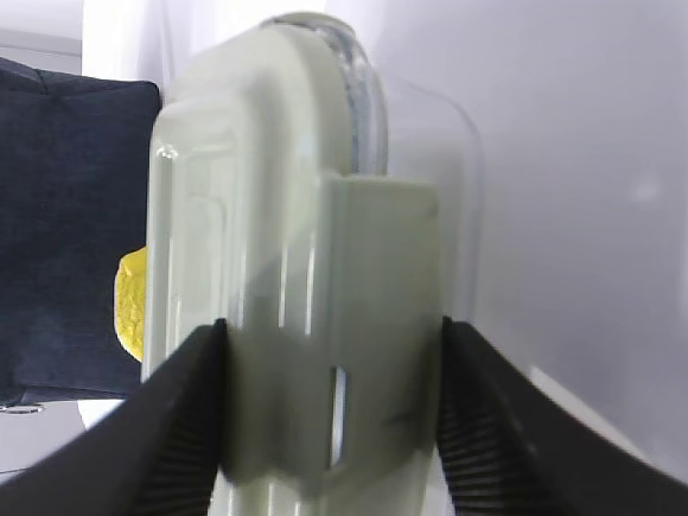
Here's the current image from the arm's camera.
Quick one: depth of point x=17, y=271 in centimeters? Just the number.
35.7
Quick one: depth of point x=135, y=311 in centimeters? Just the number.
33.0
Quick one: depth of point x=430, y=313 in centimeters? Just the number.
10.0
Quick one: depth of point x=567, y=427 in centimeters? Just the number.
8.1
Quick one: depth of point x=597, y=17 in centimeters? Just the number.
11.0
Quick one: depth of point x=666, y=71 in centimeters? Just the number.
9.9
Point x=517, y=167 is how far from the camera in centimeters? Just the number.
12.9
